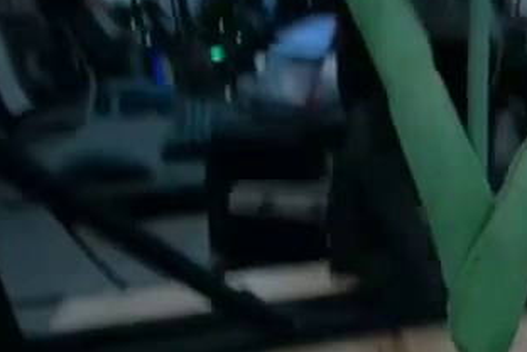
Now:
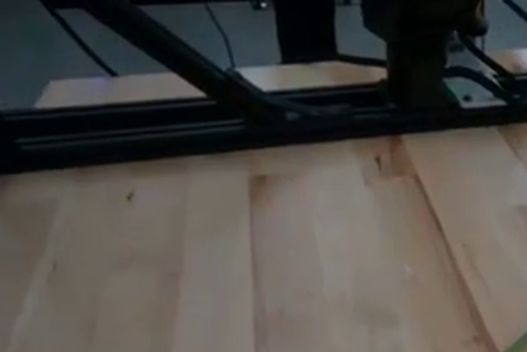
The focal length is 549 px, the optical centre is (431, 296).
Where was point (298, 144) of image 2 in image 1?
[305, 346]
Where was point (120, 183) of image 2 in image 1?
out of view
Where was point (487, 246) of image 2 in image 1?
out of view
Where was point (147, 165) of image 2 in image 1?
out of view
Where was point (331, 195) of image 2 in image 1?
out of view
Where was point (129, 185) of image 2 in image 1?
out of view
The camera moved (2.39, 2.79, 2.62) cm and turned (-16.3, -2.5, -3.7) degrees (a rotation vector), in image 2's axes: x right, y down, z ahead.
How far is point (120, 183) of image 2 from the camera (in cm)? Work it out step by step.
In image 1: out of view, so can't triangulate
Depth ≈ 43.4 cm
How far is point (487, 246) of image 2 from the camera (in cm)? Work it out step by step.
In image 1: out of view, so can't triangulate
Depth ≈ 39.2 cm
